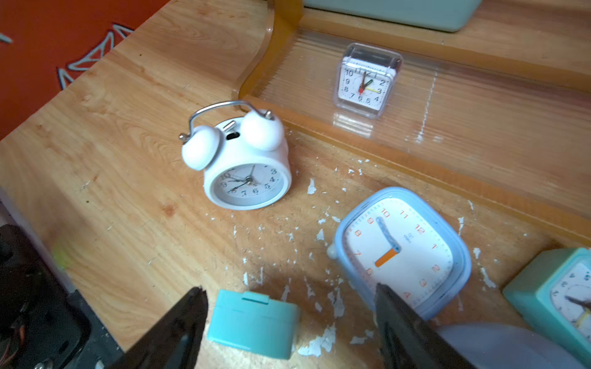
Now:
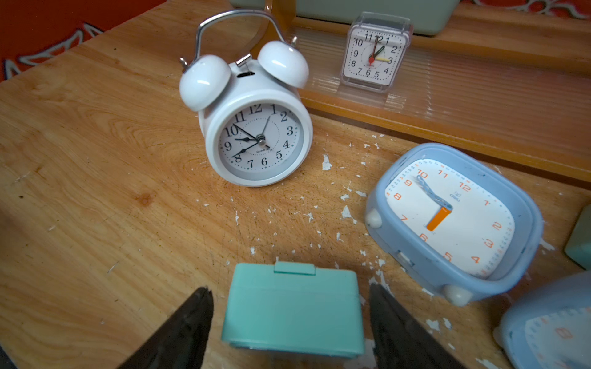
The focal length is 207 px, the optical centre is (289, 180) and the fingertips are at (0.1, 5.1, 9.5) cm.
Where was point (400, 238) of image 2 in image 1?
[347, 272]
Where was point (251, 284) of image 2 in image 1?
[226, 304]
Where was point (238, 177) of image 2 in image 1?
[233, 205]
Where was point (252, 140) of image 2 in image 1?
[242, 180]
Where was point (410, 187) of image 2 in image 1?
[371, 225]
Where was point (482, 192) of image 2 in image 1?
[434, 235]
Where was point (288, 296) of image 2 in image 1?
[248, 317]
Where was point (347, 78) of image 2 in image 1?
[341, 101]
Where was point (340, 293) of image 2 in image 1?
[282, 320]
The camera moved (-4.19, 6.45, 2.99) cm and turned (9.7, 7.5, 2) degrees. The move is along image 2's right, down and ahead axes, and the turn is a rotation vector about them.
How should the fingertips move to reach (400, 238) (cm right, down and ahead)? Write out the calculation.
Match in image 1: (347, 272)
Lens distortion: small
Corrected for the turn = (347, 272) rotated by (-9.7, -7.5, -2) degrees = (327, 312)
Disparity in y = 312 - 238 = 74 px
Pixels from centre = 312 - 180 = 132 px
Depth = (focal length · move down - pixels from centre · move ahead) / disparity = (207 · 6.45 - 132 · 2.99) / 74 = (1335.15 - 394.68) / 74 = 940.47 / 74 = 12.7 cm
Right of the camera ≈ 6.8 cm
Down from the camera ≈ 3.4 cm
Offset = (right, down, depth) - fingertips = (6.8, 3.4, 12.7) - (0.1, 5.1, 9.5) = (6.7, -1.7, 3.2) cm
Would closing now pinch that exact spot? no
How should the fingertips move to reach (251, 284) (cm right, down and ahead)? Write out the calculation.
Match in image 1: (226, 304)
Lens distortion: small
Corrected for the turn = (226, 304) rotated by (-9.7, -7.5, -2) degrees = (190, 370)
Disparity in y = 370 - 284 = 86 px
Pixels from centre = 370 - 180 = 190 px
Depth = (focal length · move down - pixels from centre · move ahead) / disparity = (207 · 6.45 - 190 · 2.99) / 86 = (1335.15 - 568.1) / 86 = 767.05 / 86 = 8.9 cm
Right of the camera ≈ -1.6 cm
Down from the camera ≈ 4.2 cm
Offset = (right, down, depth) - fingertips = (-1.6, 4.2, 8.9) - (0.1, 5.1, 9.5) = (-1.7, -0.9, -0.6) cm
Would closing now pinch that exact spot? yes
